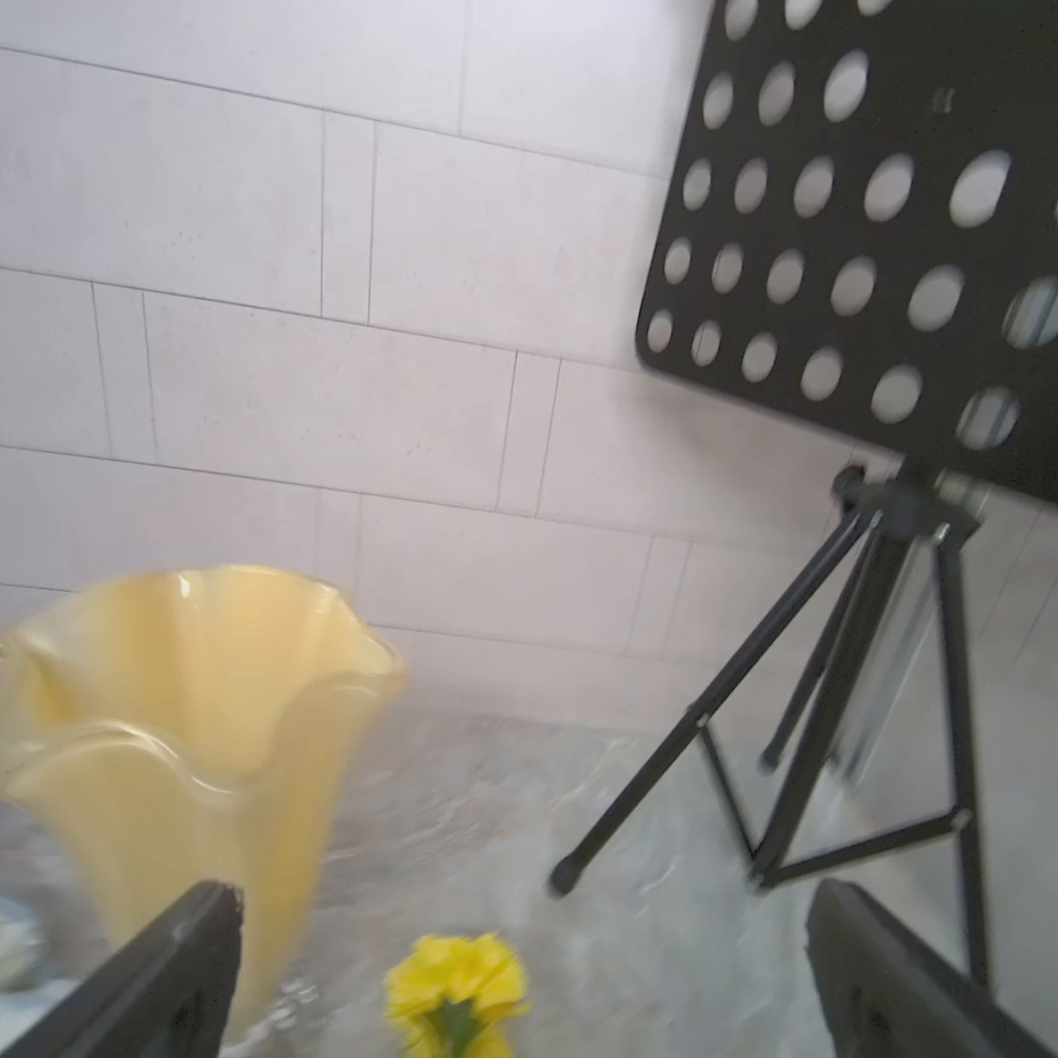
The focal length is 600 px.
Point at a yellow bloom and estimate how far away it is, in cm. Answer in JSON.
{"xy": [458, 994], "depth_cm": 33.1}
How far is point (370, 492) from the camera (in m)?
0.530
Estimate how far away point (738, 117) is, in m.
0.375
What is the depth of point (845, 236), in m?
0.326
